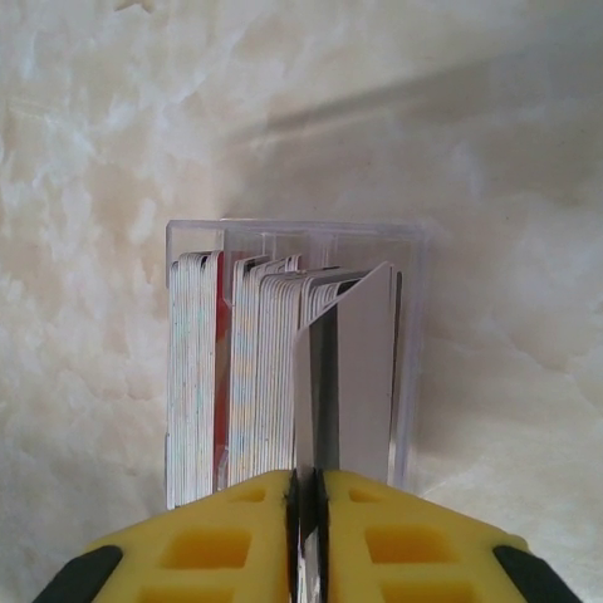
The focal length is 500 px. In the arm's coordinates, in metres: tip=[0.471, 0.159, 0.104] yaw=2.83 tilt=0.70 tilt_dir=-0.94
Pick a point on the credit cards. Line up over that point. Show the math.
Credit cards: at (261, 377)
Spot straight below the gripper: (456, 396)
Error right in the image ≈ -0.031 m
Error up in the image ≈ 0.015 m
Image right, in the arm's axes = (cos(yaw), sin(yaw)) = (cos(2.83), sin(2.83)) = (-0.952, 0.307)
Image up, in the arm's axes = (-sin(yaw), cos(yaw)) = (-0.307, -0.952)
Move = error right × image right + error up × image up = -0.031 × (-0.952, 0.307) + 0.015 × (-0.307, -0.952) = (0.025, -0.024) m
Goal = tip + move = (0.471, 0.159) + (0.025, -0.024) = (0.496, 0.135) m
Distance to move = √(0.025² + (-0.024)²) = 0.035 m
Lined up before moving (within 0.02 m)? 0.035 ≥ 0.02, so no
